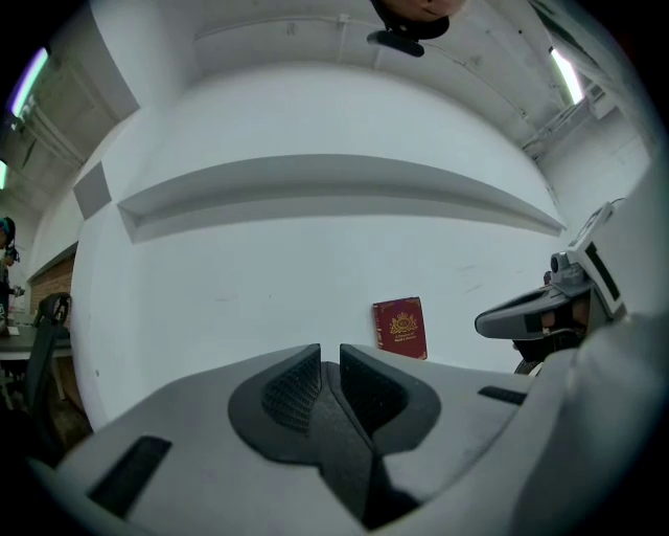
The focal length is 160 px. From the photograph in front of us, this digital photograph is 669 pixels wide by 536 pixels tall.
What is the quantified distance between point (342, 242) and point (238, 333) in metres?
0.485

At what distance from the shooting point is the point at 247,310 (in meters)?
0.485

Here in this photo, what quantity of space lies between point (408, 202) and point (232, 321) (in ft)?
2.849

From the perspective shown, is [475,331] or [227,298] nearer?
[227,298]

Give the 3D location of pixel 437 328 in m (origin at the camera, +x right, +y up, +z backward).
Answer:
(0.424, -0.247, -0.554)

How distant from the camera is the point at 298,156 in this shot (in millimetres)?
466

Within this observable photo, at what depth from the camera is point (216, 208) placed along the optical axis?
0.546 metres

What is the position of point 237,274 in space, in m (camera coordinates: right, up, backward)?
(-0.334, -0.025, -0.506)

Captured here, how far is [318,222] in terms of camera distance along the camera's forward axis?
58.6cm

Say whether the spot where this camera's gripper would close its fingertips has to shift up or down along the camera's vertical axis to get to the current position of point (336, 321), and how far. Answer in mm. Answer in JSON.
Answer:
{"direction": "down", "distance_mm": 129}

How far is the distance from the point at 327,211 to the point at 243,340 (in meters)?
0.559

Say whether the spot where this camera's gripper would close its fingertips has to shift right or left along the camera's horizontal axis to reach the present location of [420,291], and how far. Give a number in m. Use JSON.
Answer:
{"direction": "right", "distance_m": 0.339}

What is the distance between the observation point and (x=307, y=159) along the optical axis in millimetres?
486

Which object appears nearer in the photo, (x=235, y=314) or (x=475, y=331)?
(x=235, y=314)

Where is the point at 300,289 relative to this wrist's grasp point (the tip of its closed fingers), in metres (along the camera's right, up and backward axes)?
(-0.118, -0.020, -0.414)

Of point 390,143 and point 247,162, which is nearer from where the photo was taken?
point 247,162

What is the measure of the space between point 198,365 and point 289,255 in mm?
533

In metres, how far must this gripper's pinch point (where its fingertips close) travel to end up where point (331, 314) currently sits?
0.422

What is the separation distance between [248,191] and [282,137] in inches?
10.00

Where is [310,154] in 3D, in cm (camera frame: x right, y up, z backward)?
(-7.5, 38.3, -46.6)

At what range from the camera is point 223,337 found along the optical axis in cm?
45.2

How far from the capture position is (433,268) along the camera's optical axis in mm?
609

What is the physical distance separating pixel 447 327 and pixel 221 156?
1103 millimetres

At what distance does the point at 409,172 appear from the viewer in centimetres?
58.0

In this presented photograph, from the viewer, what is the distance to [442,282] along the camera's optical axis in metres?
0.602
